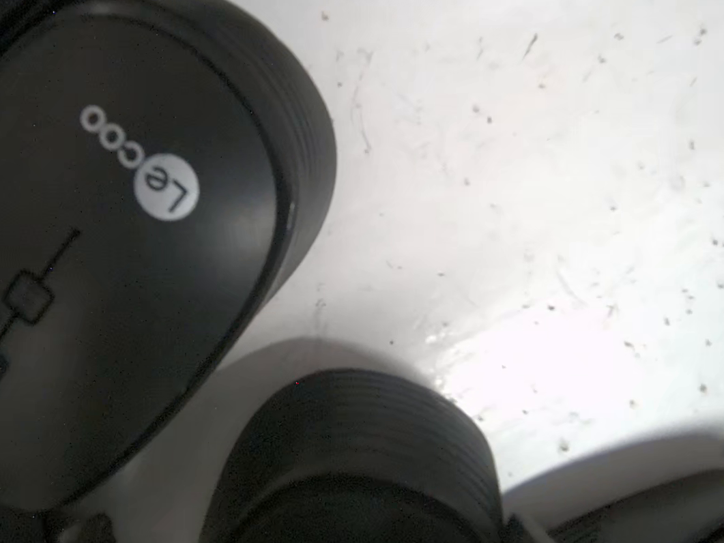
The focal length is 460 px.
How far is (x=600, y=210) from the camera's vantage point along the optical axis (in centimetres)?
11.6

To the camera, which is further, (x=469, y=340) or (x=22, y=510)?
(x=469, y=340)

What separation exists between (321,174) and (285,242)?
21mm

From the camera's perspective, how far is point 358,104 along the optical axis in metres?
0.10

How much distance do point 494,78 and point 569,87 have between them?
1.8 cm

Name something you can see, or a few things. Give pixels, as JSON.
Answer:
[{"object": "black mouse", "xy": [351, 500]}]

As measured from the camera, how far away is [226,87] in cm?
6.9

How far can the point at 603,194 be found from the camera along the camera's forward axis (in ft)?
0.38

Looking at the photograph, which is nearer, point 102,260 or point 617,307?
point 102,260

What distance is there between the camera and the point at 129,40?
0.07m

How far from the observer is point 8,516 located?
0.08 metres

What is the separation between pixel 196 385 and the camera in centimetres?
7.7

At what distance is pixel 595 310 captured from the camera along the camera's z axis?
0.12 metres

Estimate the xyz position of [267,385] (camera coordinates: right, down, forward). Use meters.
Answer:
(-0.022, 0.024, 0.102)

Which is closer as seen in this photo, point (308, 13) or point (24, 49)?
point (24, 49)

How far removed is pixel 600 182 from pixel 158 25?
9.9 centimetres

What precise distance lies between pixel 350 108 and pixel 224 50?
3.7 cm

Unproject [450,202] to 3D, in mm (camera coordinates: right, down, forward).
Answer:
(19, -15, 108)
